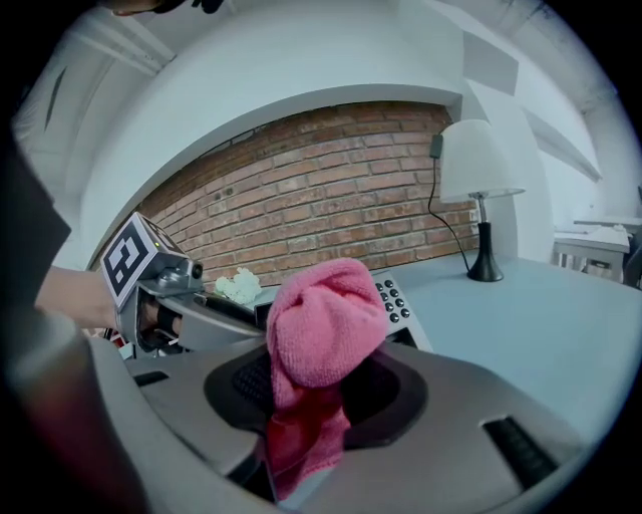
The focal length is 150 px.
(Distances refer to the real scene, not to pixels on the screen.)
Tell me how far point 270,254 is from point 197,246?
1.327ft

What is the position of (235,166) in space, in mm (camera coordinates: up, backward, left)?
(382, -547, 369)

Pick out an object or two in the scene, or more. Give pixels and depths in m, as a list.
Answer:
- cloth (321, 321): 0.069 m

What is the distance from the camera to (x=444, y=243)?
1.653 ft

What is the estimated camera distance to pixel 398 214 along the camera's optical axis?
0.513 metres

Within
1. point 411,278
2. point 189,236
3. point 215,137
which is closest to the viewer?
point 411,278

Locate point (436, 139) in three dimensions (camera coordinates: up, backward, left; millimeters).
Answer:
(269, -247, -270)

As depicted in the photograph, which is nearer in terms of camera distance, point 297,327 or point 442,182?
point 297,327

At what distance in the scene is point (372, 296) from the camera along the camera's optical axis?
0.086 m

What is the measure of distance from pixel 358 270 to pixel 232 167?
2.385 ft

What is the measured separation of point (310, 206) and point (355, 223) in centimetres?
17.7

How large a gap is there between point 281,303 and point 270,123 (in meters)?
0.747

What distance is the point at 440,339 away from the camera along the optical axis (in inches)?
6.14

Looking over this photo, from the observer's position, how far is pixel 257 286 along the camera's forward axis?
0.491 metres

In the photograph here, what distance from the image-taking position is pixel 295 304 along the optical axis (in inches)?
3.01

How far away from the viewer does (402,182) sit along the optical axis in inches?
19.54

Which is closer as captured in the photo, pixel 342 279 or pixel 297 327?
pixel 297 327

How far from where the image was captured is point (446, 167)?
0.827ft
